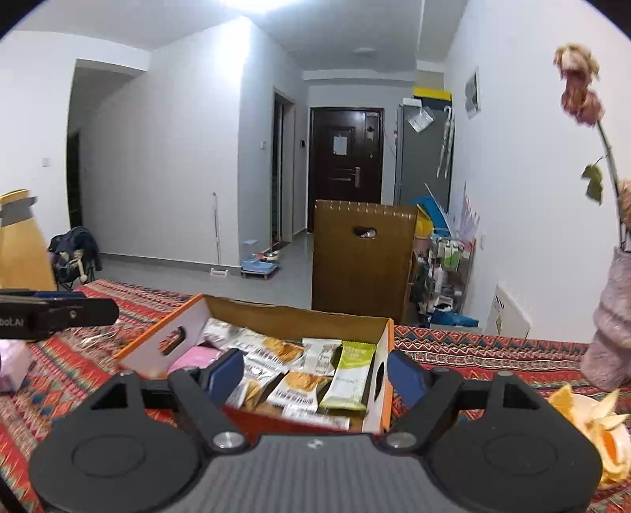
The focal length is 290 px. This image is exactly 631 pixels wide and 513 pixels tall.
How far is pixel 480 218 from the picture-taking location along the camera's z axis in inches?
63.56

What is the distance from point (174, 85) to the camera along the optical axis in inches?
91.28

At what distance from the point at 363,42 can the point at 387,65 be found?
81.6cm

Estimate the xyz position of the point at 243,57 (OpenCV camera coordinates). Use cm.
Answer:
(-70.0, -217.5, 212.5)

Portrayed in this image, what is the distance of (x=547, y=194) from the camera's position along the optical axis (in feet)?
2.550

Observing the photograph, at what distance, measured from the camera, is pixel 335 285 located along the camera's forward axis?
3.770 feet

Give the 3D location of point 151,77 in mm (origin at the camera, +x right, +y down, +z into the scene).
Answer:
(-1893, -2379, 2323)

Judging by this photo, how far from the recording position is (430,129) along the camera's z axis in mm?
2386

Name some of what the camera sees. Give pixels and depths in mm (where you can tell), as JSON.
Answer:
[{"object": "plate", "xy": [582, 406]}, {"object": "pink packet", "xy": [197, 357], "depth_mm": 397}, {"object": "open orange cardboard box", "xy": [384, 347]}, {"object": "green packet", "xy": [351, 375], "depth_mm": 376}]

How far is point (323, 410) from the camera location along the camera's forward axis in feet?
1.075

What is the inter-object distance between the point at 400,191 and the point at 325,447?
2926 millimetres

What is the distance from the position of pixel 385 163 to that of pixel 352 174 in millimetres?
558

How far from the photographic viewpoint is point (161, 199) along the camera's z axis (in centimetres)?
281.2

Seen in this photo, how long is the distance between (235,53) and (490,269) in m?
2.840

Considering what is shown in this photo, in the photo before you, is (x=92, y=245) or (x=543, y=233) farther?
(x=92, y=245)

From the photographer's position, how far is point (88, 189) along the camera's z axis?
10.051 feet

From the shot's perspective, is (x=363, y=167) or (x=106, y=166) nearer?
(x=106, y=166)

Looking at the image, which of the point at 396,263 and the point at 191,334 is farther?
the point at 396,263
